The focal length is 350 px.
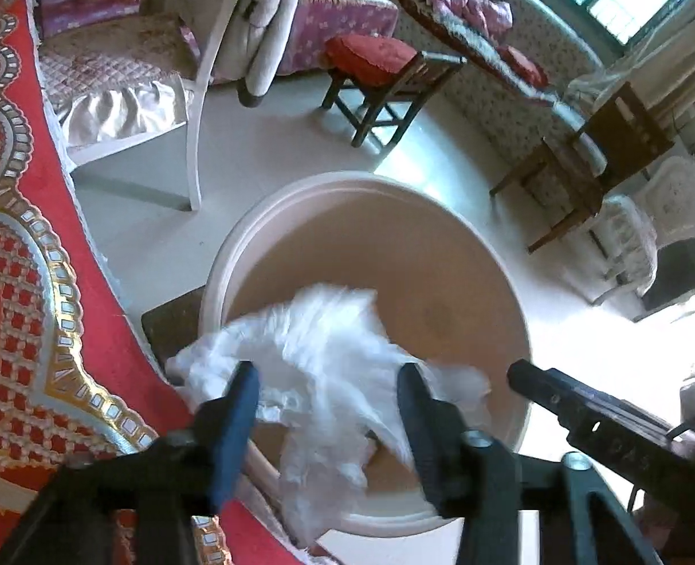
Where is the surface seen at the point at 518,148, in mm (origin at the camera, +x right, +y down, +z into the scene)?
(991, -769, 1756)

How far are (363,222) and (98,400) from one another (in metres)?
0.252

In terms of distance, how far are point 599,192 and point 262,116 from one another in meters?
1.616

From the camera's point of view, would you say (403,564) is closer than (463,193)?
Yes

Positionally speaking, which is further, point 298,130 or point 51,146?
point 298,130

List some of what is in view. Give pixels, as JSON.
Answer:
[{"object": "white tissue wad", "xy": [326, 349]}]

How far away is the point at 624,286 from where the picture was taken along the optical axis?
1630 mm

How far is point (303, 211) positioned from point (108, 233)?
0.840 meters

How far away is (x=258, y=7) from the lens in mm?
445

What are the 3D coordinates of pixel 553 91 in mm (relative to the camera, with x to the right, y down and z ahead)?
(1401, -1280, 1825)

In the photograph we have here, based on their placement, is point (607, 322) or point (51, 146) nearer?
point (51, 146)

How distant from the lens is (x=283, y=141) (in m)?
1.220

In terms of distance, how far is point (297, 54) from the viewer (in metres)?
1.283

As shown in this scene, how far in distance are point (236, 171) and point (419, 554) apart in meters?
1.333

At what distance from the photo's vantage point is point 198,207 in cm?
96.1

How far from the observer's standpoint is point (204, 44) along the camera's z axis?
1.769 ft

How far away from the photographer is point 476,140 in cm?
185.3

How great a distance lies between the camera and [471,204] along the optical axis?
1536 mm
